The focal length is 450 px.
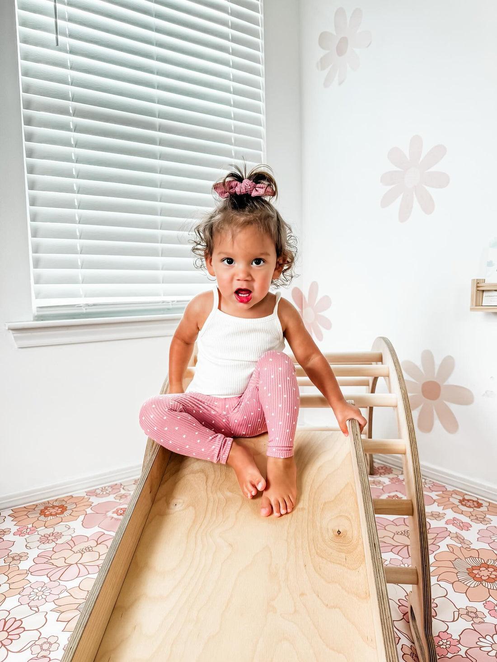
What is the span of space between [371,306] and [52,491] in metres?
1.44

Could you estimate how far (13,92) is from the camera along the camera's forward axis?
149 centimetres

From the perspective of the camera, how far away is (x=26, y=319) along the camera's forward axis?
1577 mm

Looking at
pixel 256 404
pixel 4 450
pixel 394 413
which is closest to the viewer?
pixel 256 404

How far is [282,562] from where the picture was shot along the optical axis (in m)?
0.75

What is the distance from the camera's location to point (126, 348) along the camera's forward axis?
1.79 m

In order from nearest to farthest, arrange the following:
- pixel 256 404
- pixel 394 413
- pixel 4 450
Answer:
pixel 256 404 < pixel 4 450 < pixel 394 413

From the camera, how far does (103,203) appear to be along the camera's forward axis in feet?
5.58

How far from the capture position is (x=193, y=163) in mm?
1912

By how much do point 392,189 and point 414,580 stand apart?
1369 mm

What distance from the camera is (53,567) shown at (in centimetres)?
124

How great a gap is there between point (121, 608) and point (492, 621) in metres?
0.85

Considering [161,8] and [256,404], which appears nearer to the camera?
[256,404]

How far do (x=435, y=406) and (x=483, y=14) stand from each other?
1.31m

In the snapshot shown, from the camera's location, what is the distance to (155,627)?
0.66 metres

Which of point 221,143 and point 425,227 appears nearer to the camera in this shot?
point 425,227

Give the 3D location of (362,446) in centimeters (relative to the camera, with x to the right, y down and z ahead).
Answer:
(23, 24, 93)

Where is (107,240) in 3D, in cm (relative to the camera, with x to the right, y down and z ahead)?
(-54, -34, 173)

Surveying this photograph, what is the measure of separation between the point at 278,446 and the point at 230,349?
0.93 ft

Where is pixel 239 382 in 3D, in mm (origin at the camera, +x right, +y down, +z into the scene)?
(-22, 123, 1075)

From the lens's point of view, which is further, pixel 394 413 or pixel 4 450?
pixel 394 413

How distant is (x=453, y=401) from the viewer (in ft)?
5.35

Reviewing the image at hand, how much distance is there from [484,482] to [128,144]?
179 centimetres
